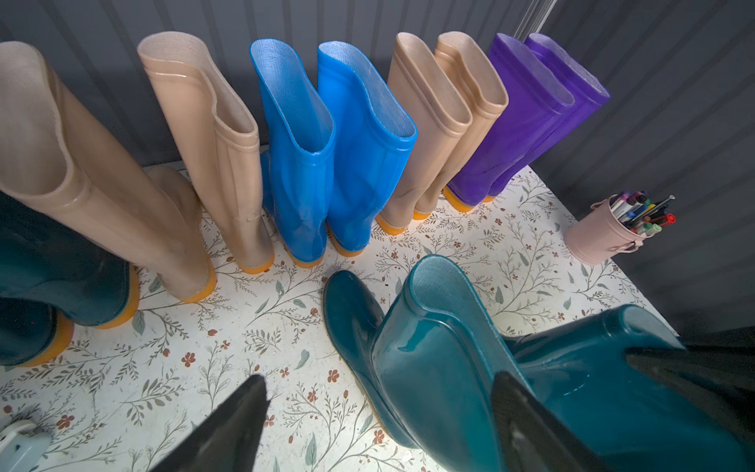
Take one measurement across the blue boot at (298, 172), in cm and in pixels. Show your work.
True span ≈ 28.2 cm
Endpoints: (288, 46), (307, 267)
Apparent span = √((307 − 288)² + (267 − 46)²) = 222 px
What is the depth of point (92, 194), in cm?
18.8
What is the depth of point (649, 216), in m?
0.481
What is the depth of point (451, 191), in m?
0.576
